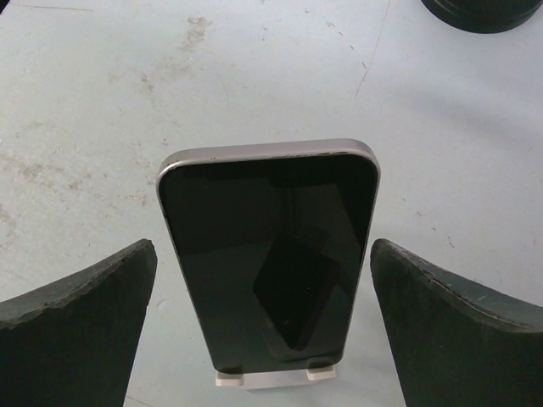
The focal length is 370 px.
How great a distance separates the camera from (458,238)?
271 millimetres

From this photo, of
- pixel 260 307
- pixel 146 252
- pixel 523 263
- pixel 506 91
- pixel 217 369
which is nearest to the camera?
pixel 146 252

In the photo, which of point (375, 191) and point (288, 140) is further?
point (288, 140)

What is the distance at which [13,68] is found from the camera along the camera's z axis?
0.30 meters

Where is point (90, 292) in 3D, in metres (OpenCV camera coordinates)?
(-0.048, 0.023, 0.095)

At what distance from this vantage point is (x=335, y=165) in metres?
0.11

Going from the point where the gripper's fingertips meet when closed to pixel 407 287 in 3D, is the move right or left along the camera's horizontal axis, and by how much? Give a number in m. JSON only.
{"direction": "right", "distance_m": 0.045}

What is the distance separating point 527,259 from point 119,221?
0.993 feet

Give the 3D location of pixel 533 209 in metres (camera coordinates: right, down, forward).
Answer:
(0.197, 0.004, 0.277)

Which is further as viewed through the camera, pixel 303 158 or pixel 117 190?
pixel 117 190

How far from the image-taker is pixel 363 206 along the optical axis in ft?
0.40

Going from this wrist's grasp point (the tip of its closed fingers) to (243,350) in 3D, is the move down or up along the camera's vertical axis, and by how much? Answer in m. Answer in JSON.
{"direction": "down", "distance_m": 0.056}

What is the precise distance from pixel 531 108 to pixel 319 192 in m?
0.27

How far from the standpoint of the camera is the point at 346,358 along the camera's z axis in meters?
0.25

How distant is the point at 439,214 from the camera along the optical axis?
0.902 feet

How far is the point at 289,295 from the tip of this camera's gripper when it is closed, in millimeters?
24

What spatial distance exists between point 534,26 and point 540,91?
0.06 m

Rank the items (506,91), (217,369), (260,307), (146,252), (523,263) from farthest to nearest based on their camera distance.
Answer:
(506,91), (523,263), (217,369), (260,307), (146,252)

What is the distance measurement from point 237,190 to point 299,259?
41 millimetres

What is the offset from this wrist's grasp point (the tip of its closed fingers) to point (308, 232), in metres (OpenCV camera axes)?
(0.017, -0.008, -0.022)

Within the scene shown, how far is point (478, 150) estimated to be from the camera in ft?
0.94

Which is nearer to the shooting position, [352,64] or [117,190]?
[117,190]

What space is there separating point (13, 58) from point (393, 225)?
0.34 m

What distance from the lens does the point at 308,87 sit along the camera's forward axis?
0.972 feet

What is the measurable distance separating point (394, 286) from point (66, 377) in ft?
0.32

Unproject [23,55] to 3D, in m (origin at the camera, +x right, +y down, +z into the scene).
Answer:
(-0.210, -0.125, 0.301)

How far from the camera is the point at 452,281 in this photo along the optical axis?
9.9 centimetres
